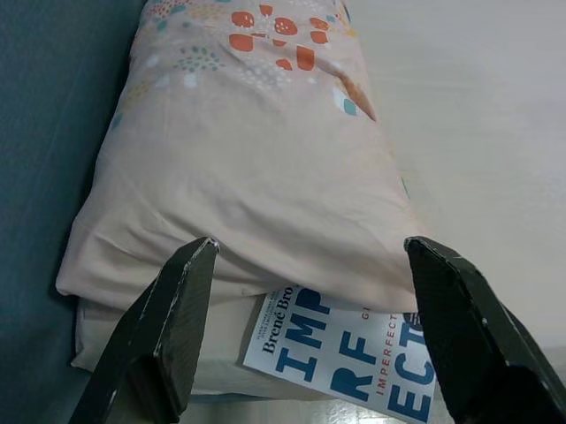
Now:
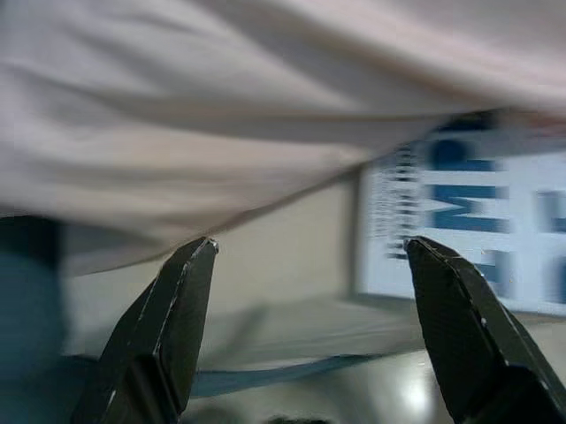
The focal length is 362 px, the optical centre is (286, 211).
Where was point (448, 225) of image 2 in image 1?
[295, 338]
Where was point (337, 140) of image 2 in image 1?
[249, 283]
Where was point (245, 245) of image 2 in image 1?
hidden
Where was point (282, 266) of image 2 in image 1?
[205, 340]
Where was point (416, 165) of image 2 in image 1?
[290, 300]
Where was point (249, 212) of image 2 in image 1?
hidden
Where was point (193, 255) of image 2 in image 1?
on the gripper
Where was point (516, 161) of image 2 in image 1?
[340, 311]
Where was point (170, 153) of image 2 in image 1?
hidden
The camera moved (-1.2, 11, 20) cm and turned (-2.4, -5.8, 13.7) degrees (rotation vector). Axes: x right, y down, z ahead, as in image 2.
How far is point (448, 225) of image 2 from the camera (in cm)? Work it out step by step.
In image 1: (295, 338)
Lens distortion: small
Without the rotation = (295, 338) rotated by (2.4, 5.8, -13.7) degrees = (359, 313)
Parallax in x = 359 - 448 = -89 px
Pixels from centre = 359 - 286 = 73 px
Depth = (focal length · move right - pixels from centre · move ahead) / parallax = (362 · (-1.2) - 73 · 20) / (-89) = (-434.4 - 1460) / (-89) = -1894.4 / (-89) = 21.3 cm
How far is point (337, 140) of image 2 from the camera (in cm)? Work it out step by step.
In image 1: (249, 283)
Lens distortion: small
Without the rotation = (249, 283) rotated by (2.4, 5.8, -13.7) degrees = (302, 270)
Parallax in y = 270 - 140 = 130 px
Pixels from centre = 270 - 211 = 59 px
Depth = (focal length · move down - pixels from centre · move ahead) / parallax = (362 · 11 - 59 · 20) / 130 = (3982 - 1180) / 130 = 2802 / 130 = 21.6 cm
